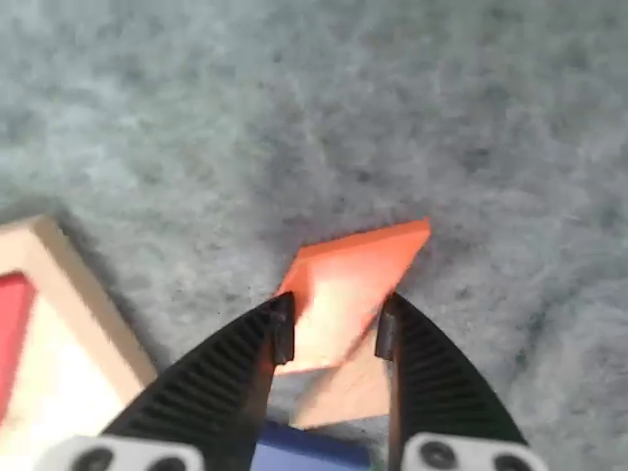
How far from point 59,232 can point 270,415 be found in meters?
0.090

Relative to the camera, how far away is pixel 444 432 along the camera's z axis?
0.261ft

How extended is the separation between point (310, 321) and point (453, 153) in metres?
0.058

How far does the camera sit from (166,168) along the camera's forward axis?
0.364ft

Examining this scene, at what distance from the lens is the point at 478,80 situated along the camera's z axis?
98 millimetres

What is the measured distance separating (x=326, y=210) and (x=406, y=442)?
0.057 meters

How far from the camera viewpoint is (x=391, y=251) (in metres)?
0.114

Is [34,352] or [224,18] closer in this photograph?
[224,18]

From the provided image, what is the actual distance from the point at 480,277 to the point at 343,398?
0.059 m

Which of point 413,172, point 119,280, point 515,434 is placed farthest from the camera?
point 119,280

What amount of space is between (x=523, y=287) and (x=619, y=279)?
0.025 m

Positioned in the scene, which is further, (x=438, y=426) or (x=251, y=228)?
(x=251, y=228)

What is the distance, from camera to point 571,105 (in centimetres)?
9.9

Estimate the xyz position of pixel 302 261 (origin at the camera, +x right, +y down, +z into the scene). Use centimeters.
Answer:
(-0.2, 0.8, 11.7)

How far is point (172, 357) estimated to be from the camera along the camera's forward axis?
0.470 feet

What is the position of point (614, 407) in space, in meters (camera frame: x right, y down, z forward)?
(0.100, 0.058, 0.144)

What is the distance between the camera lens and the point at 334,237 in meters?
0.118

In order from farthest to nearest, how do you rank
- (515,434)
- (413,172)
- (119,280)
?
(119,280) > (413,172) > (515,434)

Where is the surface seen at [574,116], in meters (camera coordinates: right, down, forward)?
(0.059, -0.026, 0.100)

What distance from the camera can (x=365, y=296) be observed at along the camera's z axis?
119 mm

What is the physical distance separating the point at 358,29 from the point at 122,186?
6.9 centimetres

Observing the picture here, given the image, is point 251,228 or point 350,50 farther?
point 251,228

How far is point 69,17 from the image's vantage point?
0.095m
